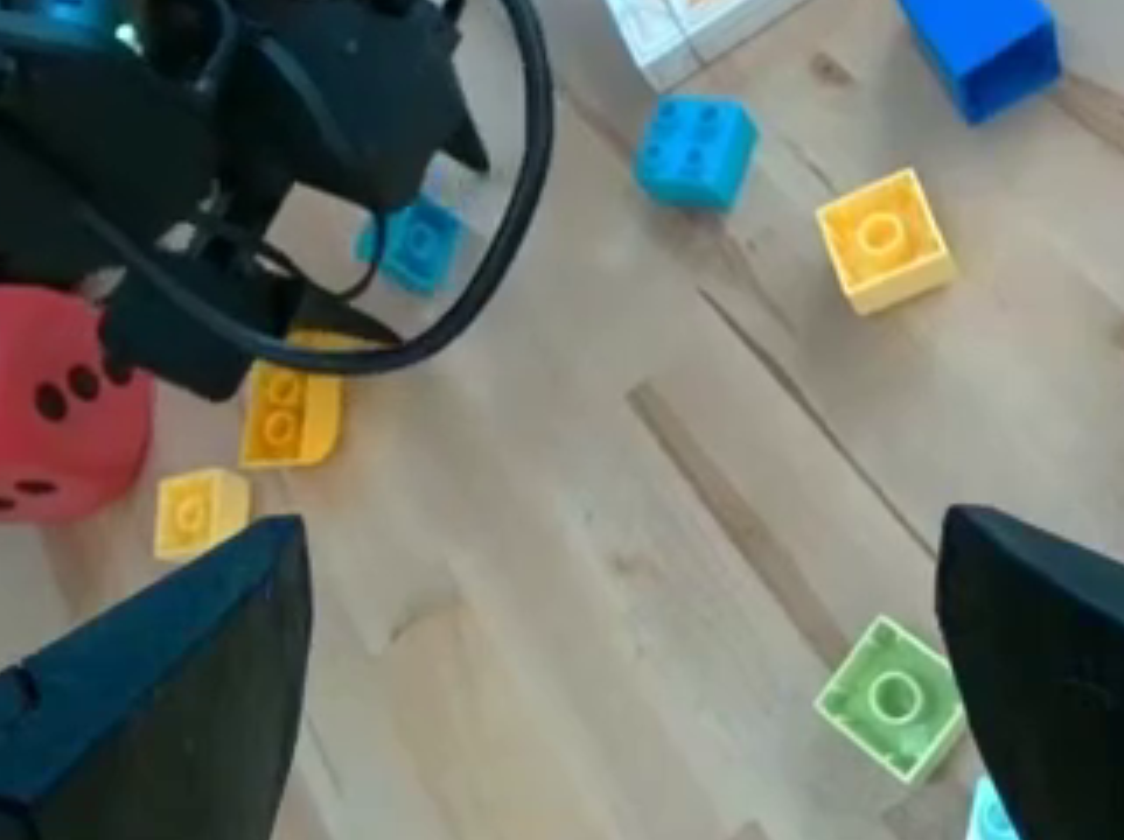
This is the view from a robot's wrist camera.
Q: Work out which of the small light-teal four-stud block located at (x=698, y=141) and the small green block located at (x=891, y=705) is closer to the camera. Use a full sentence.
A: Looking at the small light-teal four-stud block located at (x=698, y=141) and the small green block located at (x=891, y=705), what sits nearer the lens is the small green block.
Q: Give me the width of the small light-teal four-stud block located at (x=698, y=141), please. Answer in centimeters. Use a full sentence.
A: The width of the small light-teal four-stud block located at (x=698, y=141) is 3.8 centimeters.
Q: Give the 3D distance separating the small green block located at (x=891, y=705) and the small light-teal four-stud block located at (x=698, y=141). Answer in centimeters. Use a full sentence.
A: The segment joining the small green block located at (x=891, y=705) and the small light-teal four-stud block located at (x=698, y=141) has a length of 19.4 centimeters.
